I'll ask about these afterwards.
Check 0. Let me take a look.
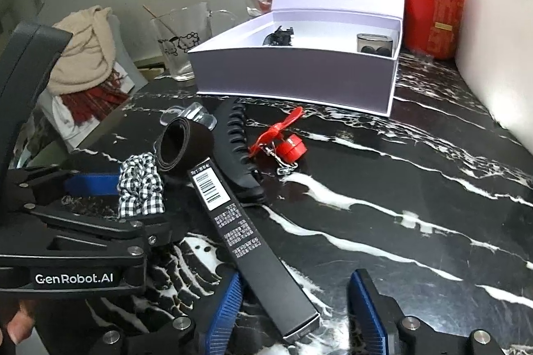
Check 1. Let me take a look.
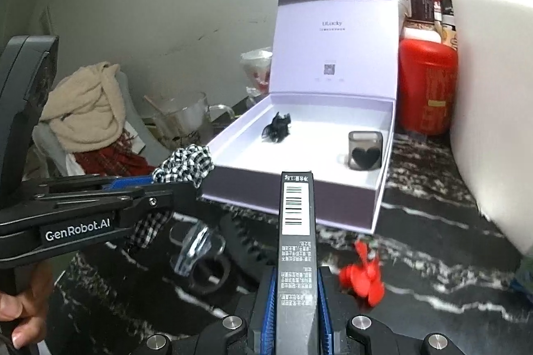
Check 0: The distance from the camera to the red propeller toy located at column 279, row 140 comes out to 0.173 m.
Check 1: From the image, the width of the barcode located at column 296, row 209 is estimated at 0.013 m.
